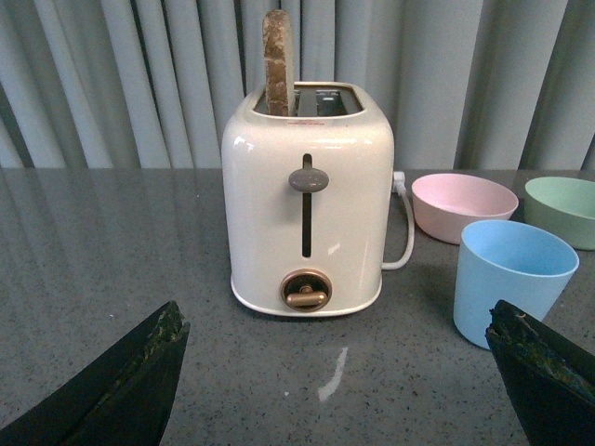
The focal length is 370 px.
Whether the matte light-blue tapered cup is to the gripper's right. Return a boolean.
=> True
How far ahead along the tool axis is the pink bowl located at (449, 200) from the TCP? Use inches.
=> 14.3
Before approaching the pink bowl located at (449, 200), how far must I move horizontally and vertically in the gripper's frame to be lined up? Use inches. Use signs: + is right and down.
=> 7.6, 5.6
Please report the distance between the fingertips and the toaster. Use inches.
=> 5.1
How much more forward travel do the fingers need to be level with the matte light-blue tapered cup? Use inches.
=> 6.7
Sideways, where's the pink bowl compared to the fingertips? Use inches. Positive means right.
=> 7.6
